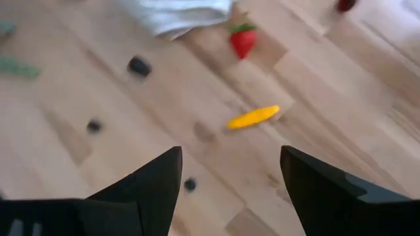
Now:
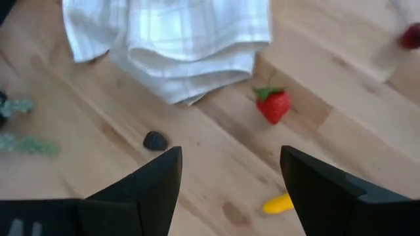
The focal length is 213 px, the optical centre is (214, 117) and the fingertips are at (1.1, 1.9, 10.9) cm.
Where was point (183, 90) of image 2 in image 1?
[170, 22]
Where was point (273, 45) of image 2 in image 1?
out of view
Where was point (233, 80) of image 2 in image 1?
[212, 22]
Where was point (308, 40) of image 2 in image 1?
out of view
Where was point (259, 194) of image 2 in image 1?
[225, 115]
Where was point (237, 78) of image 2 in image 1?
[215, 21]
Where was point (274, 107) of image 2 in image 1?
[243, 39]
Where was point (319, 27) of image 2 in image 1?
out of view
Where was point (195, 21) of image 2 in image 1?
out of view
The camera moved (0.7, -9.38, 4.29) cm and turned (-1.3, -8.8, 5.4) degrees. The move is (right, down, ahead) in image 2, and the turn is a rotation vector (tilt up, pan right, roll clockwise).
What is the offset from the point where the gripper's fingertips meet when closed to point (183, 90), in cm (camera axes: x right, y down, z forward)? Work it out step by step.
Same point in image 1: (170, 22)
Lens distortion: small
Without the rotation = (170, 22) rotated by (1.3, 8.8, -5.4) degrees = (194, 21)
Disparity in y = 21 − 90 = -69 px
Pixels from centre = 21 − 117 = -96 px
Depth = (focal length × move down − pixels from centre × move ahead) / disparity = (213 × (-9.38) − (-96) × 4.29) / (-69) = (-1997.94 − (-411.84)) / (-69) = -1586.1 / (-69) = 23.0 cm
Right of the camera = (x − centre x) × depth / focal length = (183 − 214) × 23.0 / 213 = -3.3 cm
Down from the camera = (y − centre y) × depth / focal length = (90 − 117) × 23.0 / 213 = -2.9 cm
Offset = (right, down, depth) − fingertips = (-3.3, -2.9, 23.0) − (1.1, 1.9, 10.9) = (-4.4, -4.8, 12.1) cm
Between the fingers? no
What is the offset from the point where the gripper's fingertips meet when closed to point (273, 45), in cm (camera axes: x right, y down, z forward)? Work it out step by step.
Same point in image 1: out of view, so can't triangulate
Depth ≈ 23.0 cm
Right of the camera ≈ 6.5 cm
Down from the camera ≈ -7.9 cm
Offset = (right, down, depth) − fingertips = (6.5, -7.9, 23.0) − (1.1, 1.9, 10.9) = (5.4, -9.8, 12.1) cm
Between the fingers? no
